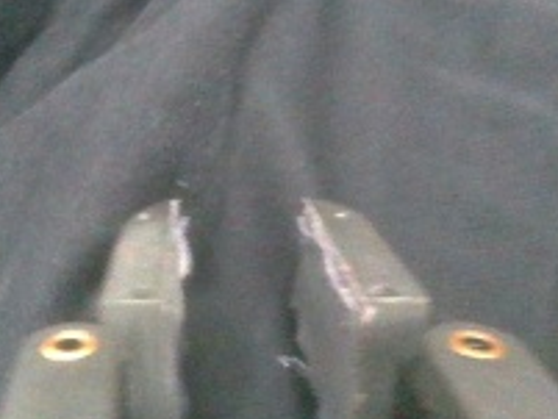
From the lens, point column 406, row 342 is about 79 mm away.
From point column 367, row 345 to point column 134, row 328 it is 30 mm.
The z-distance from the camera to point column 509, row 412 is 64 mm.
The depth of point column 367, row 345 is 79 mm.
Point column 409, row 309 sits 79 mm from the camera.
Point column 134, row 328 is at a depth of 76 mm.
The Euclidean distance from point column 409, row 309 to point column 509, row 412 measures 18 mm.
